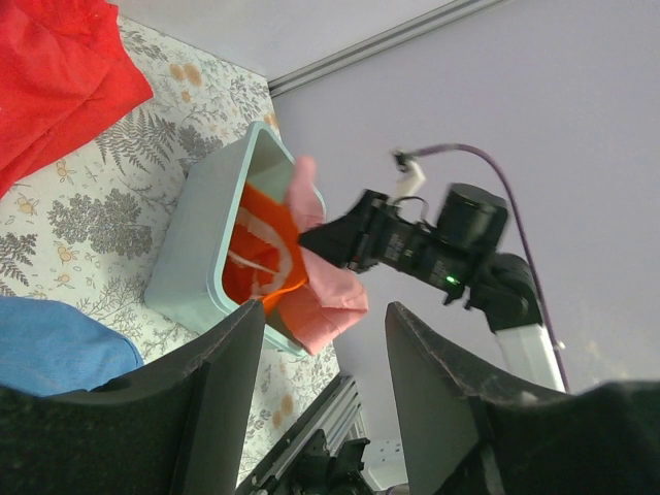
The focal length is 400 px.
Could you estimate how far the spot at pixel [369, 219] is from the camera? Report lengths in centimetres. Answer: 47.1
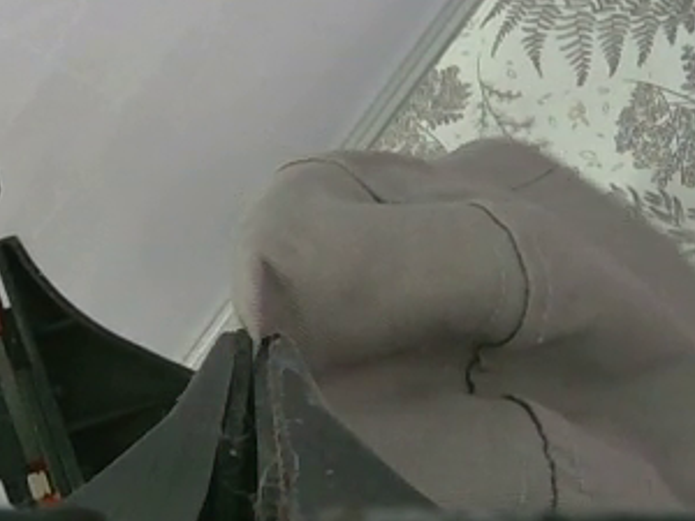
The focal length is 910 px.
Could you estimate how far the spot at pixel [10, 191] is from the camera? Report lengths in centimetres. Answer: 57.7
